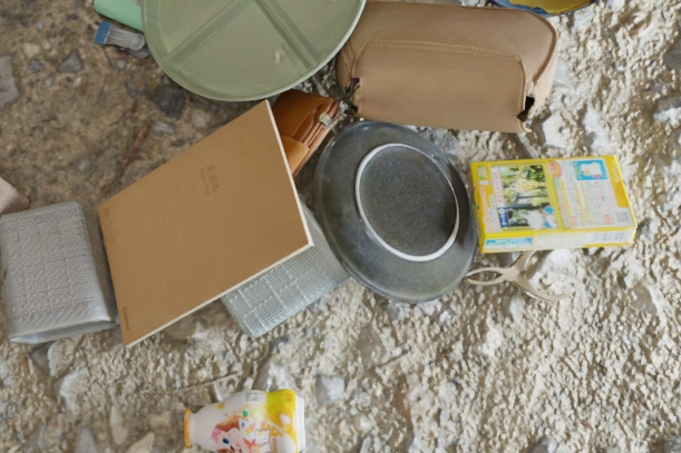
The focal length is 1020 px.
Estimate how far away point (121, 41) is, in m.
1.007
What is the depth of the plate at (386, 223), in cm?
93.0
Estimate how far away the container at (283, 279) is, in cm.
93.9
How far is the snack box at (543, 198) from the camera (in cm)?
94.9
